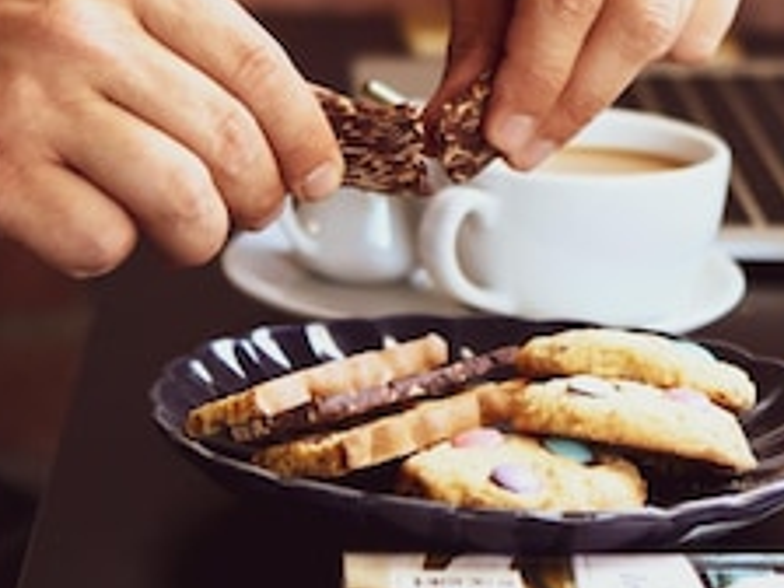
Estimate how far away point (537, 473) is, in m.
0.821
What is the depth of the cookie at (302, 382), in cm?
85.9
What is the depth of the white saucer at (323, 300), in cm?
108.2
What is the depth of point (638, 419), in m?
0.846
